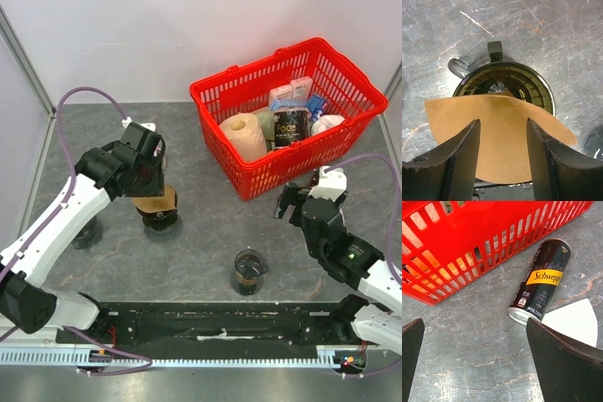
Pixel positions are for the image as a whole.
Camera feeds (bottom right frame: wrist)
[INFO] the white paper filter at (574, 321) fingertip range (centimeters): 22.8
